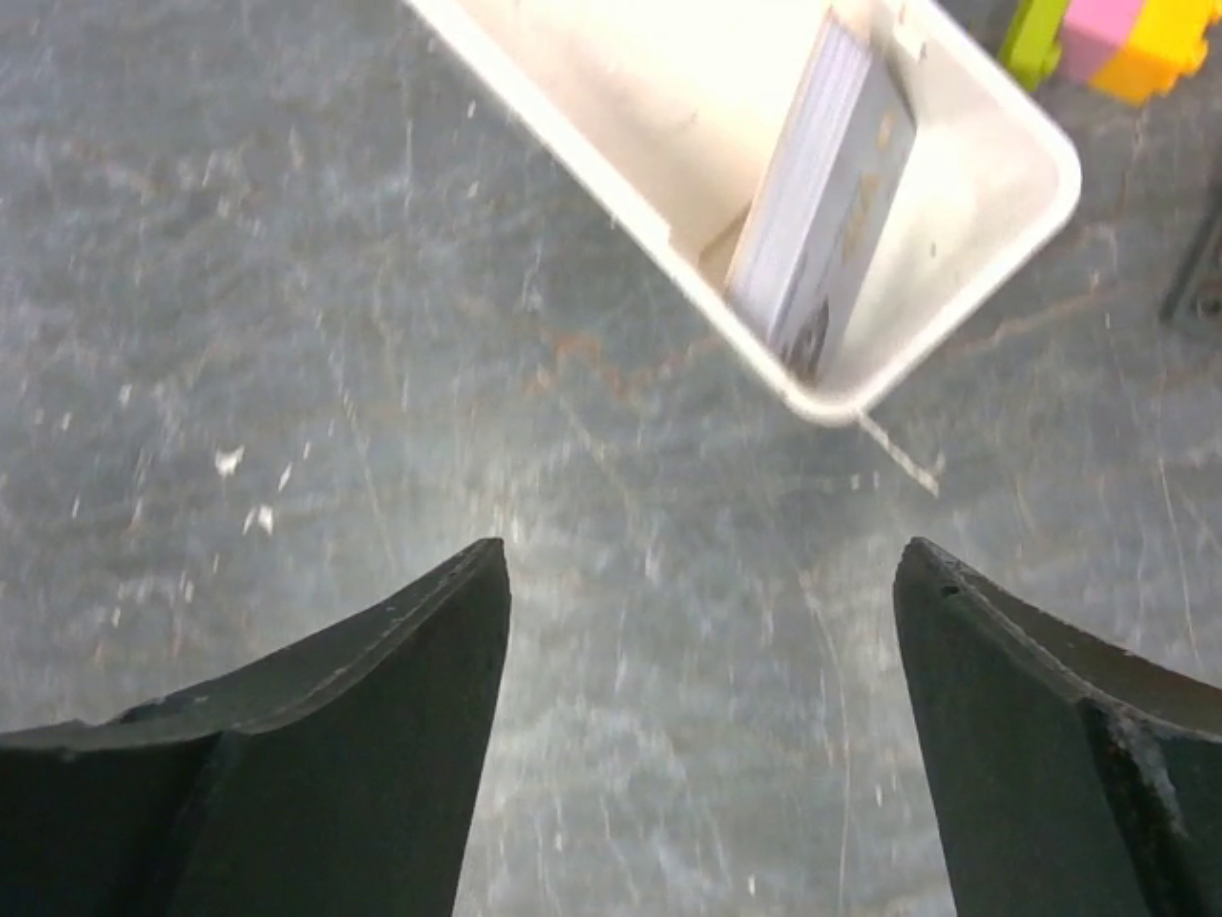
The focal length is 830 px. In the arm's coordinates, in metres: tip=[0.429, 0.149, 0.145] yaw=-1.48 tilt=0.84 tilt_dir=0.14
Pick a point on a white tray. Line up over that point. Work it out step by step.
White tray: at (650, 85)
Going straight down, the gripper lands at: (731, 489)
Error right in the picture ≈ -0.027 m
Error up in the picture ≈ 0.137 m
Picture right, in the arm's axes = (cos(yaw), sin(yaw)) = (cos(-1.48), sin(-1.48)) = (0.091, -0.996)
Picture up, in the arm's axes = (-sin(yaw), cos(yaw)) = (0.996, 0.091)
Move = error right × picture right + error up × picture up = -0.027 × (0.091, -0.996) + 0.137 × (0.996, 0.091) = (0.134, 0.039) m
Target = tip + move = (0.429, 0.149) + (0.134, 0.039) = (0.563, 0.188) m
Distance to move = √(0.134² + 0.039²) = 0.140 m
Lined up before moving (within 0.02 m)? 0.140 ≥ 0.02, so no
